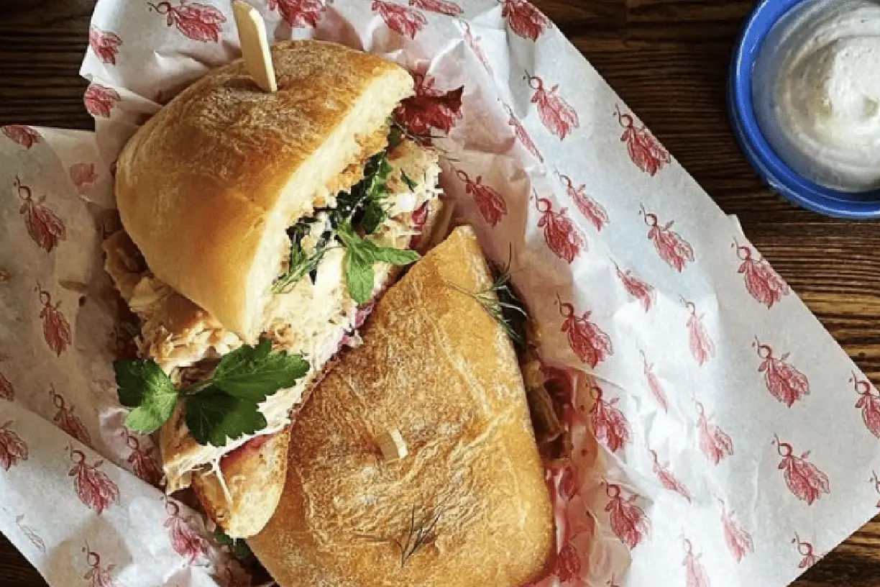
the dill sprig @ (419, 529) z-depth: 53.2 cm
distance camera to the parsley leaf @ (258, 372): 49.4 cm
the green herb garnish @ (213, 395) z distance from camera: 49.9 cm
